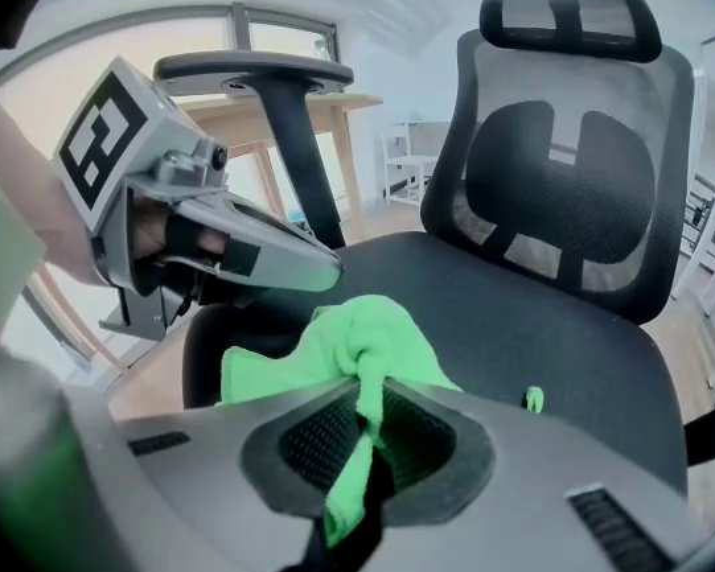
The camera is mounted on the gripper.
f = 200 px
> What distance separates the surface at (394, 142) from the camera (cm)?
I'd say 168.4 cm.
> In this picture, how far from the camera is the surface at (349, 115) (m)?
The camera is 1.519 m from the surface at (349, 115).
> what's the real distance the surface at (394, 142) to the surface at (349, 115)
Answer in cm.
Close to 50.8 cm.
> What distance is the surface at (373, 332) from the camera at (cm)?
It's roughly 11.2 cm from the lens.
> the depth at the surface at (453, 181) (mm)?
Estimated at 338 mm.
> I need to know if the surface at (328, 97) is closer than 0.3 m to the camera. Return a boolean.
false
